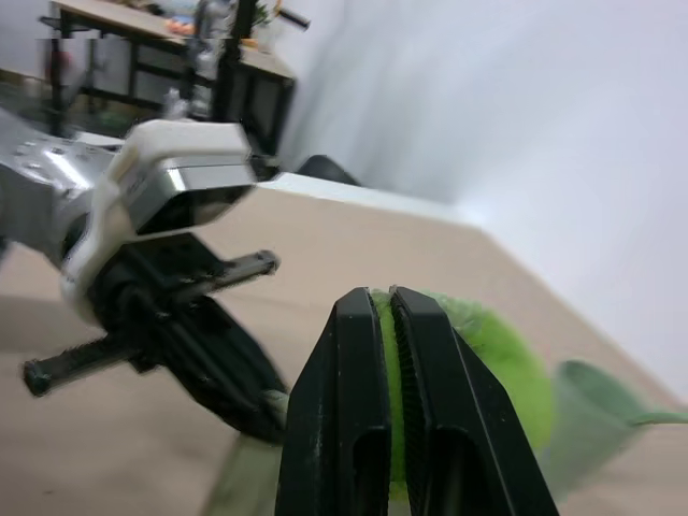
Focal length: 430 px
Input: Of the green plush keychain at pixel (518, 374) and pixel (137, 158), which one is farther from the camera?
a) the green plush keychain at pixel (518, 374) b) pixel (137, 158)
Output: b) pixel (137, 158)
Input: What is the depth value of pixel (123, 235)?
a) 0.26 metres b) 0.17 metres c) 0.40 metres
Output: b) 0.17 metres
Input: What's the camera's distance to pixel (117, 233)?
a) 0.33 metres b) 0.17 metres c) 0.24 metres
Output: b) 0.17 metres
Input: For this photo, is pixel (145, 254) or pixel (128, 140) closer to the camera?
a) pixel (128, 140) b) pixel (145, 254)
Output: a) pixel (128, 140)
Input: Which object has the greater depth, pixel (531, 289) or pixel (140, 276)?
a) pixel (531, 289) b) pixel (140, 276)
Output: a) pixel (531, 289)
Input: Kindly provide the distance between the green plush keychain at pixel (518, 374) and pixel (145, 254).
a) 0.15 metres b) 0.10 metres
Output: a) 0.15 metres
